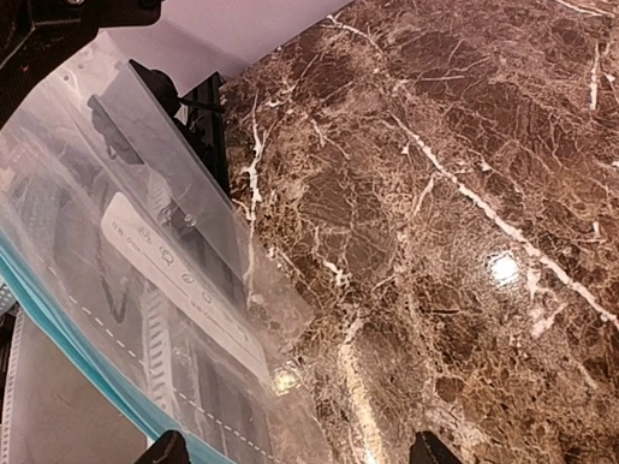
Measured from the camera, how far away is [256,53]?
0.577 m

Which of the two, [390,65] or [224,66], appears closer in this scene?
[390,65]

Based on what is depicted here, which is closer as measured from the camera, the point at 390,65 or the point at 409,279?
the point at 409,279

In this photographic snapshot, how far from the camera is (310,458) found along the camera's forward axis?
0.785 feet

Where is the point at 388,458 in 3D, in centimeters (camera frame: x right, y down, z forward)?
(4.8, 13.4, 21.6)

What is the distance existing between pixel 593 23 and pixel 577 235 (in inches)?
8.97

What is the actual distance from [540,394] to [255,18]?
1.863 feet

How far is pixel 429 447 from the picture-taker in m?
0.081

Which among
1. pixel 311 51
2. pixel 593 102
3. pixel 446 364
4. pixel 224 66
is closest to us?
pixel 446 364

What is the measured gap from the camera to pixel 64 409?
39.3cm

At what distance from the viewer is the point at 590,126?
24.9cm

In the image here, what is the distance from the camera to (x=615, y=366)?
6.89 inches

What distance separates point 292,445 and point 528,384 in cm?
15.5

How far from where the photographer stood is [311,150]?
1.276ft

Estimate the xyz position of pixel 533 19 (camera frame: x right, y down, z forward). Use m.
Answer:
(0.220, -0.209, 0.328)

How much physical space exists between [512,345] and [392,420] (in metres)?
0.085

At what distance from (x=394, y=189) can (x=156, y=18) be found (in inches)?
8.86

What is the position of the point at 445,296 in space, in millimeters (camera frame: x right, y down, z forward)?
(87, 41, 252)

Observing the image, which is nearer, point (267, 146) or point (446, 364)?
point (446, 364)

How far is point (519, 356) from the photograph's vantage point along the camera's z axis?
20.9 cm

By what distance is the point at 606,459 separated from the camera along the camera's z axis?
0.503 feet

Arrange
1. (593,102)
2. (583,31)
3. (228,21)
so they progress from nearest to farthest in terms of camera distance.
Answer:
(593,102)
(583,31)
(228,21)

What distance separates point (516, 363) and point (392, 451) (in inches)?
3.50
